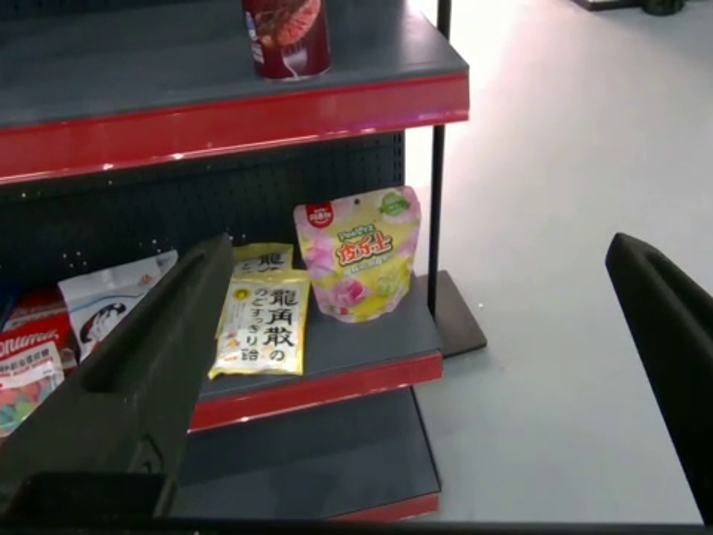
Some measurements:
The camera depth at the surface at (x=164, y=208) is 3 ft.
As the crow flies, the surface at (x=51, y=214) to the surface at (x=320, y=427) is 2 ft.
The distance between the lens and the surface at (x=621, y=336) is 4 ft.
By my estimate, the surface at (x=320, y=427) is 3 ft from the camera.
Seen from the camera, the surface at (x=583, y=373) lies at a depth of 4 ft.
The real-world distance between the surface at (x=583, y=373) and the surface at (x=164, y=208) is approximately 4 ft.
From the lens, the surface at (x=511, y=198) is about 6 ft away.
